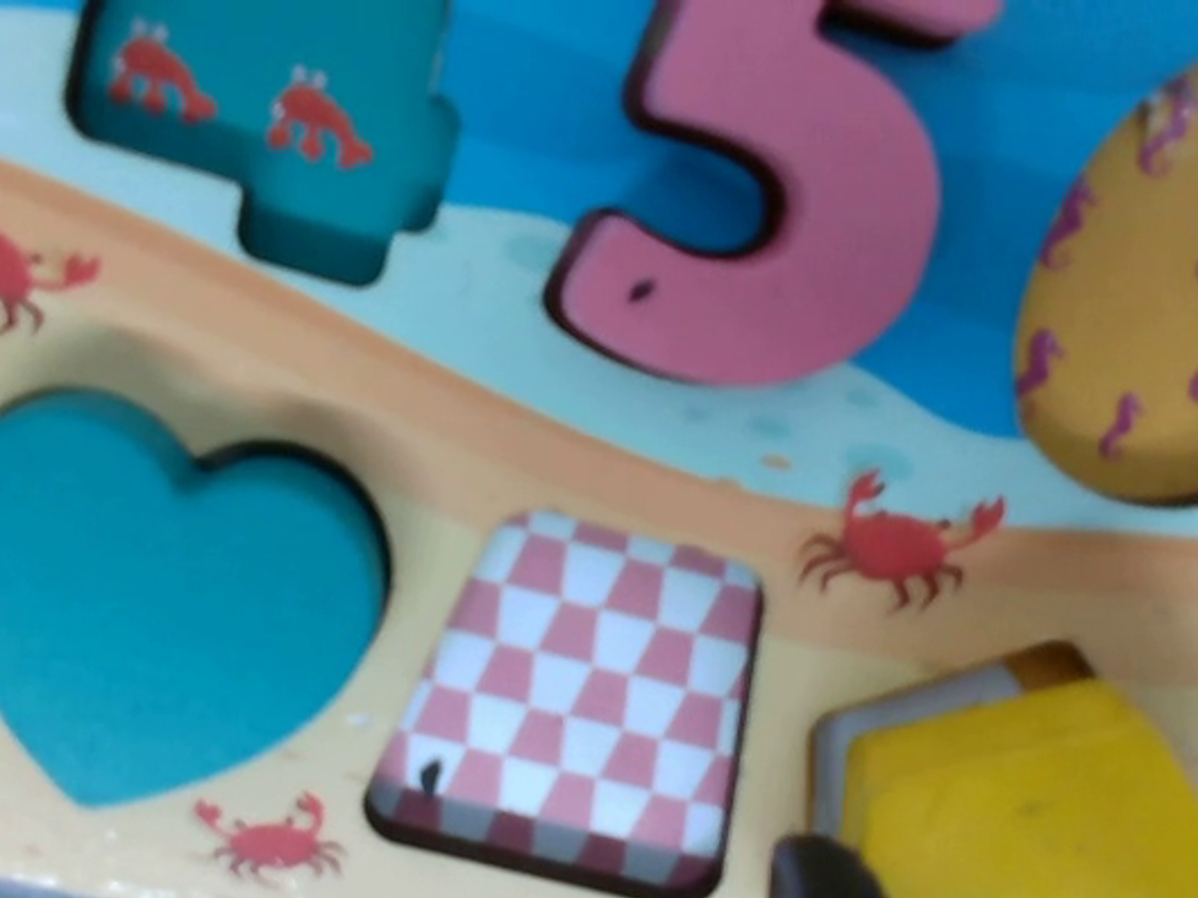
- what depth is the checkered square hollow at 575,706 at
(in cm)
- The distance between the lens and the checkered square hollow at 575,706 is 10.2 centimeters.
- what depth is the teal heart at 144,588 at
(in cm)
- The distance between the lens and the teal heart at 144,588 is 8.9 centimeters.
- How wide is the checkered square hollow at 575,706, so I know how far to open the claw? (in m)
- To grasp the checkered square hollow at 575,706, the gripper must open about 0.024 meters.
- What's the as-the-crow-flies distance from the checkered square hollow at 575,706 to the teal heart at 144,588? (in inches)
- The Euclidean distance from the checkered square hollow at 575,706 to the teal heart at 144,588 measures 1.3 inches.
